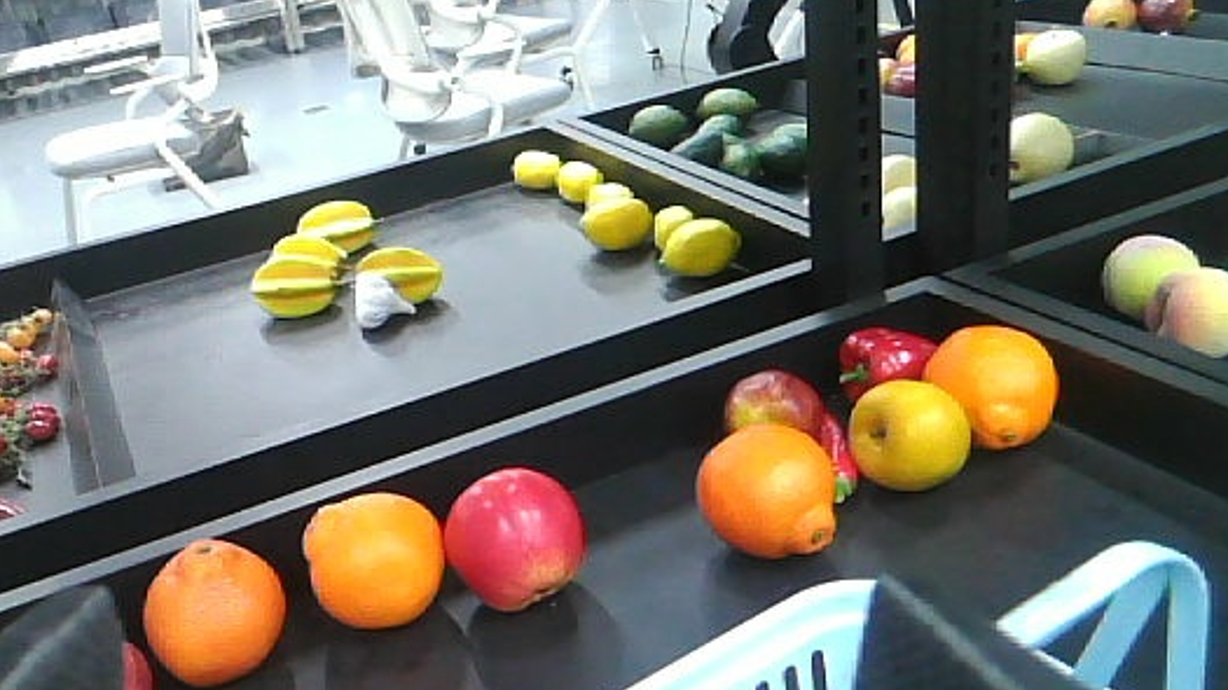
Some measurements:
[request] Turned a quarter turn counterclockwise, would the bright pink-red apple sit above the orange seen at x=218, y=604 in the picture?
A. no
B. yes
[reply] B
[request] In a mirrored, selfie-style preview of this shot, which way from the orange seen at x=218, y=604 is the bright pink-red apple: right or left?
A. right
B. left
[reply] B
